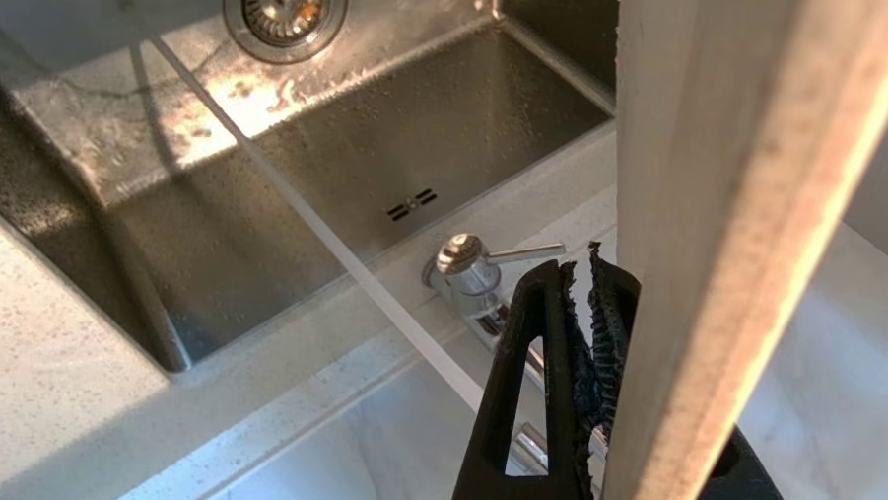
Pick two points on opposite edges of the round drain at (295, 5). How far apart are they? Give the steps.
True span ~ 11.3 cm
Opposite edges: (224, 5), (346, 5)
Apparent span = 346 - 224 = 122 px
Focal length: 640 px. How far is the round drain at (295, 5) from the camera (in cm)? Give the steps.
Distance = focal length * true span / apparent span = 640 * 11.3 / 122 = 59.3 cm
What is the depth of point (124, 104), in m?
0.547
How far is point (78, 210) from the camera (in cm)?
52.6
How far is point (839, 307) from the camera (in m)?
0.690
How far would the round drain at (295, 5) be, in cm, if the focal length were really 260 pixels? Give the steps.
Distance = focal length * true span / apparent span = 260 * 11.3 / 122 = 24.1 cm
